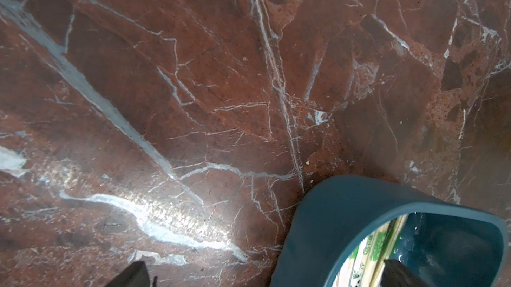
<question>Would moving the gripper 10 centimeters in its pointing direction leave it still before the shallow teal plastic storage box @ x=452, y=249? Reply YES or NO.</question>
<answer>NO</answer>
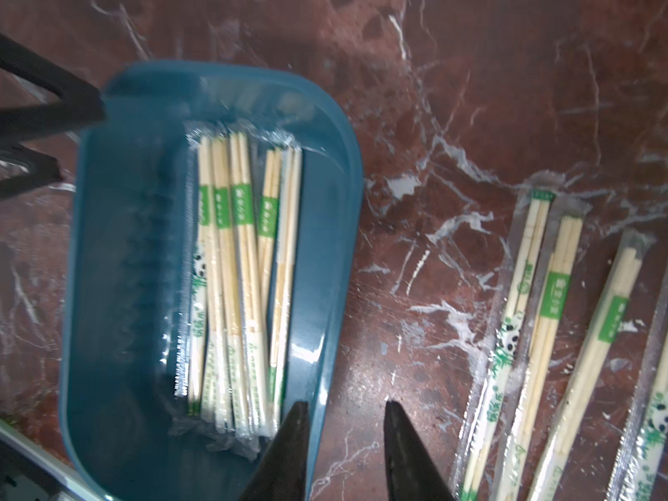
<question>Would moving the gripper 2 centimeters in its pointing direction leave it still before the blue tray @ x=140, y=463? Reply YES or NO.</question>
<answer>YES</answer>
